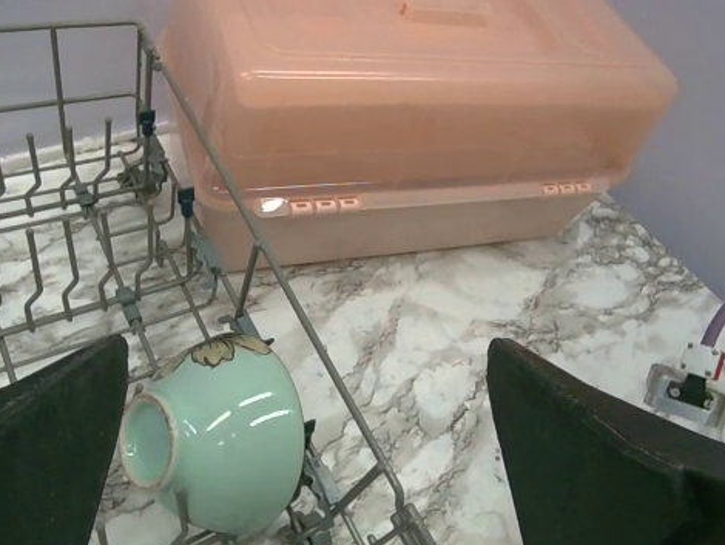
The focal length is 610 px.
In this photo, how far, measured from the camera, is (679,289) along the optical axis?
0.706m

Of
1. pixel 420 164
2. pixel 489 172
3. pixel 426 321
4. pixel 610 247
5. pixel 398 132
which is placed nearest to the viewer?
pixel 398 132

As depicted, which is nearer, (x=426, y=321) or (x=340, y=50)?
(x=340, y=50)

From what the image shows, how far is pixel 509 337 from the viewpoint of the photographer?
58.8 cm

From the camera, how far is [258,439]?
316mm

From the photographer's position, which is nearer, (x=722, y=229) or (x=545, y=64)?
(x=545, y=64)

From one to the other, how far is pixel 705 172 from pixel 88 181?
66.9 centimetres

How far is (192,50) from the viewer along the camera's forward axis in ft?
1.437

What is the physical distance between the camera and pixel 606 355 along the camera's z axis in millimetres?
611

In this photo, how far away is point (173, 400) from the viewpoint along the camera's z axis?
1.042 feet

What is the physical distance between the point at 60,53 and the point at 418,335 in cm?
38.7

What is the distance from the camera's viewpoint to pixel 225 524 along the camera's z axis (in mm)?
319

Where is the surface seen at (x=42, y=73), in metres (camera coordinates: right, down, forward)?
(-0.261, -0.162, 0.479)

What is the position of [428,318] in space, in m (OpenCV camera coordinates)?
(0.061, 0.044, 0.572)

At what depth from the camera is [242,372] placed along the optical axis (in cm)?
33.3

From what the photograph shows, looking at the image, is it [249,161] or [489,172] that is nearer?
[249,161]

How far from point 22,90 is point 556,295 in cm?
53.5

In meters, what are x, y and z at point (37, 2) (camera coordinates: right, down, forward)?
(-0.243, -0.202, 0.439)

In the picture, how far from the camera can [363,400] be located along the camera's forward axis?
0.500m

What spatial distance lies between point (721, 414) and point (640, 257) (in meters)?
0.387

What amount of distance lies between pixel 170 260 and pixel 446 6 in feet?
1.011

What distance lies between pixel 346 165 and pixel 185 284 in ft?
0.510

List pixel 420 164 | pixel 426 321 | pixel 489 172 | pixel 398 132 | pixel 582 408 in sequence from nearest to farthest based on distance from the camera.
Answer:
1. pixel 582 408
2. pixel 398 132
3. pixel 420 164
4. pixel 489 172
5. pixel 426 321
